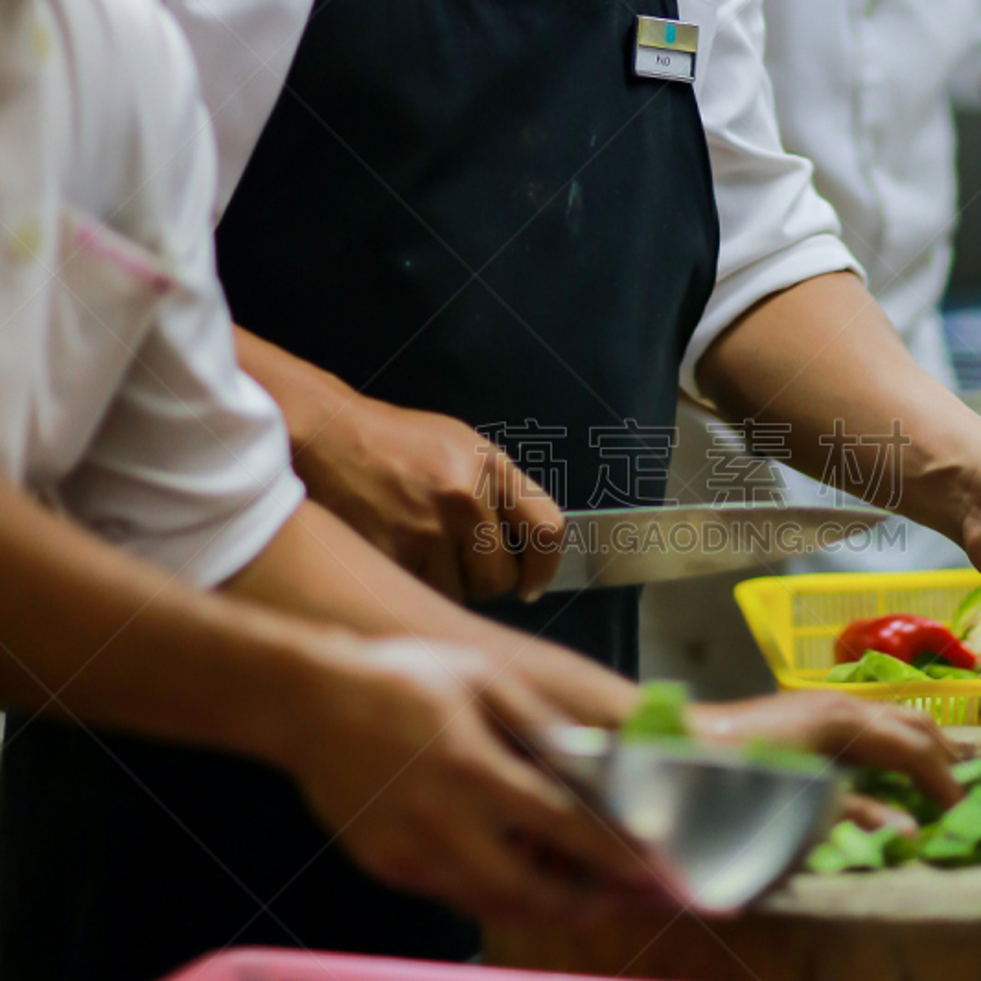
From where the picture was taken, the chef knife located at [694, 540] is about 122 centimetres away.
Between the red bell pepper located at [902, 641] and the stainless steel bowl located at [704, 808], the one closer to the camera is the stainless steel bowl.
